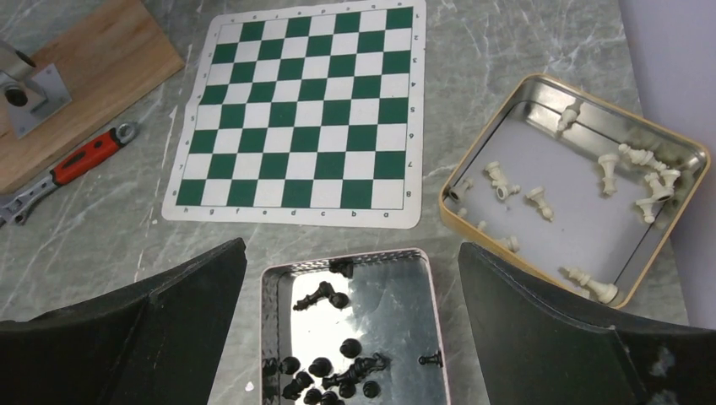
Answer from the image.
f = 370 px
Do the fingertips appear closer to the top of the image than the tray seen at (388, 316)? yes
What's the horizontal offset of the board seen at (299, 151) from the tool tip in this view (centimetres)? 7.9 left
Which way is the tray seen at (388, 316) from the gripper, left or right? right
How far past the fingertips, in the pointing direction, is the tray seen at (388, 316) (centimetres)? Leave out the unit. 7.2
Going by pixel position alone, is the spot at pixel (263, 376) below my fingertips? yes
